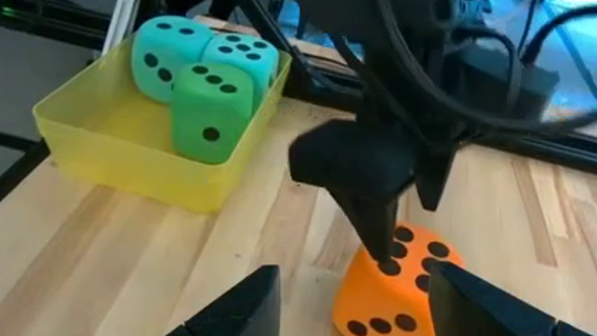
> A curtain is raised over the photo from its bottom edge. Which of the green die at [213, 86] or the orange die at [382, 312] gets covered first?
the orange die
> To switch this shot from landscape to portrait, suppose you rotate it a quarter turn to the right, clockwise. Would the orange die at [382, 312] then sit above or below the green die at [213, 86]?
below
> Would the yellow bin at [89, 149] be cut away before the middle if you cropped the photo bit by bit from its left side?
yes
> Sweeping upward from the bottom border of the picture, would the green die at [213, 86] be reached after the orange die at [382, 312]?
yes
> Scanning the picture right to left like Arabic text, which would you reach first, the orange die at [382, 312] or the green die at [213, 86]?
the orange die
